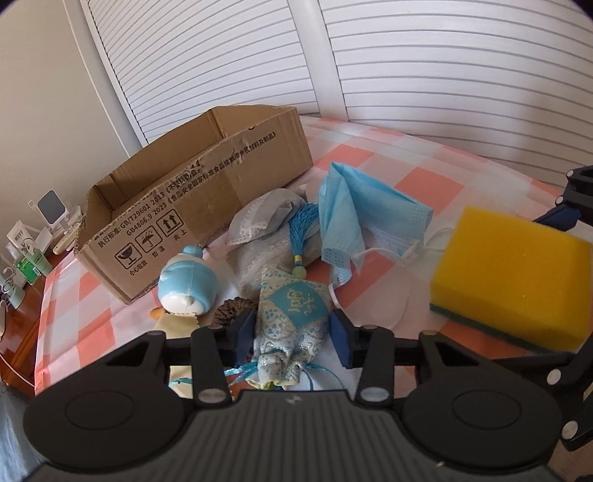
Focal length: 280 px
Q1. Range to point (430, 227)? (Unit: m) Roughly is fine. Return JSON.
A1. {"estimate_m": 0.19}

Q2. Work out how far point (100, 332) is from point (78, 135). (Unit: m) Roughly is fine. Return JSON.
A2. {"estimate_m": 0.83}

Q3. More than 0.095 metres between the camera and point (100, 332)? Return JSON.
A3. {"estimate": true}

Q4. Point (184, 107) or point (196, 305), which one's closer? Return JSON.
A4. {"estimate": "point (196, 305)"}

